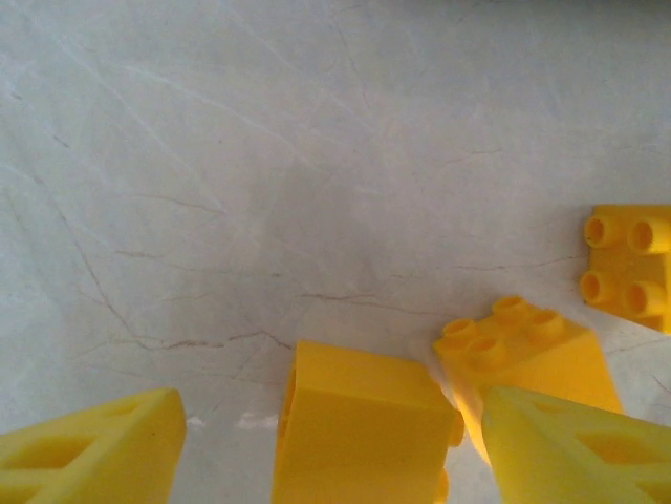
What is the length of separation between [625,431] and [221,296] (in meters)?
0.097

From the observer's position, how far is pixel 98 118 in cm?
11.1

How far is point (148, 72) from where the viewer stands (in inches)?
4.36

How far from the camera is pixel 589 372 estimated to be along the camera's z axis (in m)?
0.097

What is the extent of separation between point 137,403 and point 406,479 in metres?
0.062

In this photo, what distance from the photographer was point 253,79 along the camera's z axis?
0.370 ft

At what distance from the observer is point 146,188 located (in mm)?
114

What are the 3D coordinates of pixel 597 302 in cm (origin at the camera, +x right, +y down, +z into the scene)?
(7.7, 1.4, 11.7)

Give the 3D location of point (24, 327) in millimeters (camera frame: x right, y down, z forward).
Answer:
(-87, 21, 116)

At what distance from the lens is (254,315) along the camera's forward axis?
0.121 metres

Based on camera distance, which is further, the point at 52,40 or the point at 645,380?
the point at 645,380

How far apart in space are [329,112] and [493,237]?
0.199 feet

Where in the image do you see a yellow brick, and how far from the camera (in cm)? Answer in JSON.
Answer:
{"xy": [356, 436], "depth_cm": 9.3}

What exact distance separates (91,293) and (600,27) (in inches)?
6.50

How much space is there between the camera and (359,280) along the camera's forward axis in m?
0.122

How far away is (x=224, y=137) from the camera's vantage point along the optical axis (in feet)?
0.374
